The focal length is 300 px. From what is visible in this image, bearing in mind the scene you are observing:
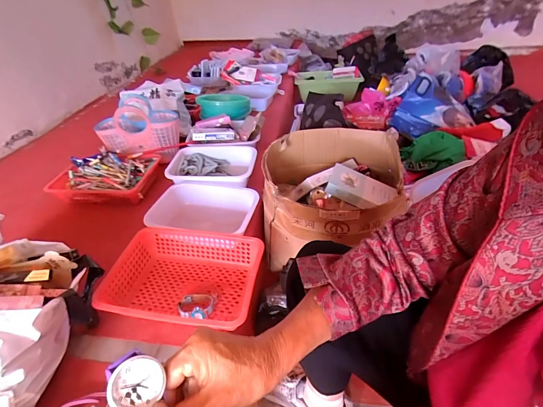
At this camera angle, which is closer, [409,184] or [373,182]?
[373,182]

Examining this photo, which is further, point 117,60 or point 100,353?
point 117,60

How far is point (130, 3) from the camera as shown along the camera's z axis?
2036 mm

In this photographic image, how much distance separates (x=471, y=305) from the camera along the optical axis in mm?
209

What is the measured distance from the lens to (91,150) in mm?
1378

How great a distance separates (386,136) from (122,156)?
899mm

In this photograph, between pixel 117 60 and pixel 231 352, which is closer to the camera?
pixel 231 352

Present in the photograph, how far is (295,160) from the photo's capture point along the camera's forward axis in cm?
101.8

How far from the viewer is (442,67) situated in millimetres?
1871

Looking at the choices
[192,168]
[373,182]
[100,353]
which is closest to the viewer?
[100,353]

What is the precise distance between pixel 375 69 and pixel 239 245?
6.219 feet

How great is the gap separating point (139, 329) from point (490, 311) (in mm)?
646

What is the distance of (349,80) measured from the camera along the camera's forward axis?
2001 mm

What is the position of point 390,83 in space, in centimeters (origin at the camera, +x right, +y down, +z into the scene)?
(78.3, -79.2, 199.5)

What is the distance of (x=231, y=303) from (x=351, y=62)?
6.353 feet

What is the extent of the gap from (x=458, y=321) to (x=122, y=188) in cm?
98.9

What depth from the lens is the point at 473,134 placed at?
112.7 cm

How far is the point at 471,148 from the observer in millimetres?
1105

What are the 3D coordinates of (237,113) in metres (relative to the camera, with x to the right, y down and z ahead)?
(-0.150, -0.396, 1.326)

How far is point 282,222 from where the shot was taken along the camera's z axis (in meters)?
0.80

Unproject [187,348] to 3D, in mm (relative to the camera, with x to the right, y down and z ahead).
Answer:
(-69, 119, 248)

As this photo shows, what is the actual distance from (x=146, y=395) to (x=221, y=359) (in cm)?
5.9

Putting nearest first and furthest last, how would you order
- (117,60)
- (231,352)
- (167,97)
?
(231,352) → (167,97) → (117,60)
